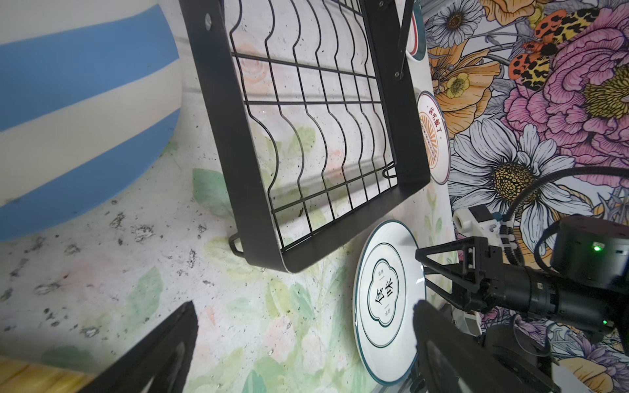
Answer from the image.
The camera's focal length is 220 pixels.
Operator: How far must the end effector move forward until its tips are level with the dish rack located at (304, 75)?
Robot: 22.7 cm
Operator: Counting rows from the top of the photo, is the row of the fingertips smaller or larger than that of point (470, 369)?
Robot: Smaller
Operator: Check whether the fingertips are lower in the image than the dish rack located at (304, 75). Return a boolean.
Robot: True
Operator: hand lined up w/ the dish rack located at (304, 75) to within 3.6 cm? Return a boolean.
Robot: False
